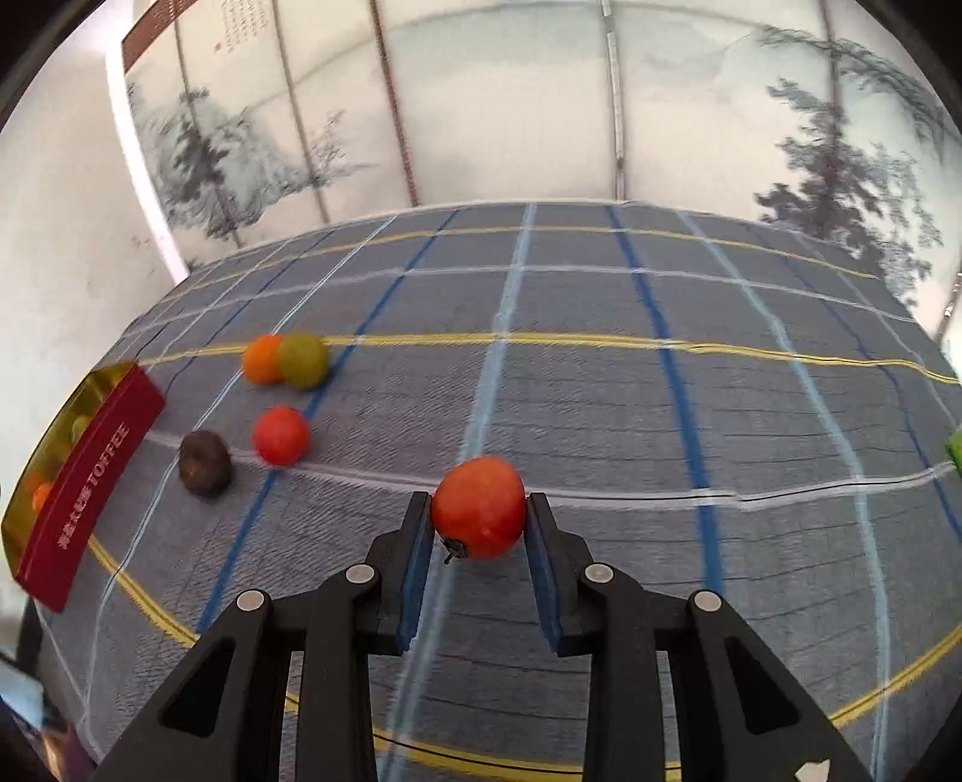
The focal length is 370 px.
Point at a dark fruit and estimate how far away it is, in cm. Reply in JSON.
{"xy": [205, 463], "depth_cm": 15.9}
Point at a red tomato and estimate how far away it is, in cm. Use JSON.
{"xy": [479, 507], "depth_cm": 10.1}
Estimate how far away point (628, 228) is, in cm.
35.2
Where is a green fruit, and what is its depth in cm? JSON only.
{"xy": [305, 359], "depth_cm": 20.4}
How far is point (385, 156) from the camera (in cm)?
75.8
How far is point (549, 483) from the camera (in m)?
0.152
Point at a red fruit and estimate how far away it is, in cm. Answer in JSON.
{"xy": [281, 434], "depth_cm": 16.6}
